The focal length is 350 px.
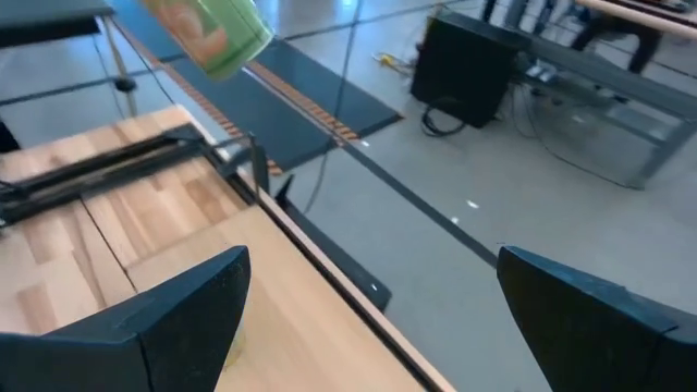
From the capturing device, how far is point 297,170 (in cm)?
193.8

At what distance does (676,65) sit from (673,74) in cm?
8.9

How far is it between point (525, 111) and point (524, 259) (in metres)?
2.933

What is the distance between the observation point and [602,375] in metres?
0.071

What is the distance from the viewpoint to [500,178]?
2093mm

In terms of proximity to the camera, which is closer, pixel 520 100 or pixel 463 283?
pixel 463 283

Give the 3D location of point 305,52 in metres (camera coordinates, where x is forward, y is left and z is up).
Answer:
(2.939, 0.340, 1.201)

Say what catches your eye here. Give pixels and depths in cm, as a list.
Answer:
- held can [212, 32]: 26.3 cm

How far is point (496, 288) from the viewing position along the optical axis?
5.143 feet

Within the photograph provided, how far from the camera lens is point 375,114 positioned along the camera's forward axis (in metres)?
2.411

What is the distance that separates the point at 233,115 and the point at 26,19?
149.7 cm

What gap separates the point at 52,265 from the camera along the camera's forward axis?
0.502 metres

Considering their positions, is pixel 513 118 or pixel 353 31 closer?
pixel 513 118

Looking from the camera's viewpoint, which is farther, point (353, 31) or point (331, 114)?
point (353, 31)

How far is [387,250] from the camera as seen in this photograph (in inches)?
64.62

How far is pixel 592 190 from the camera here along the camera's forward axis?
211.9 centimetres

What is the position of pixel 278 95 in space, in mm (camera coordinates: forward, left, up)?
(2443, 469, 705)

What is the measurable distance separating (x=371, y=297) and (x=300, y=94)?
187.9 cm
